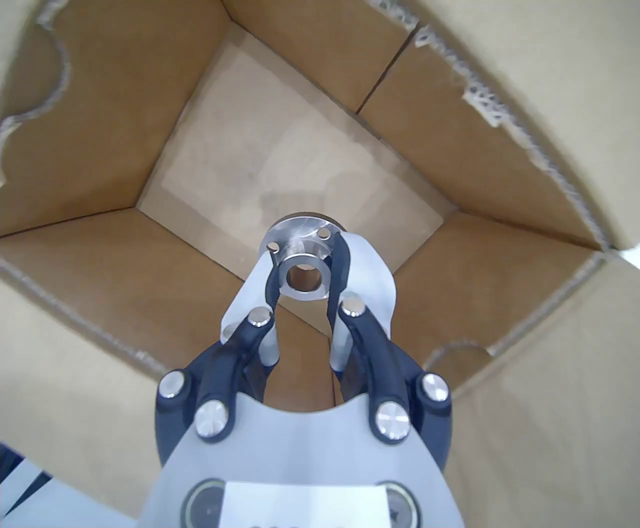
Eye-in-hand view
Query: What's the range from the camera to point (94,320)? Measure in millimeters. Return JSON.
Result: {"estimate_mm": 150}
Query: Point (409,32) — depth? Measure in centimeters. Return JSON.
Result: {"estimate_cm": 8.8}
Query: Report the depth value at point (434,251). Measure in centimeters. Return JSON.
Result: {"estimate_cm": 24.2}
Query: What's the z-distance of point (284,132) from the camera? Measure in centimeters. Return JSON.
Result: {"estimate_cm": 23.8}
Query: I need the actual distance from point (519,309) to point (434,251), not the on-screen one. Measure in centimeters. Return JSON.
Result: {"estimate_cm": 11.2}
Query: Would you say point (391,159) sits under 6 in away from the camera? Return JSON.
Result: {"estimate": false}
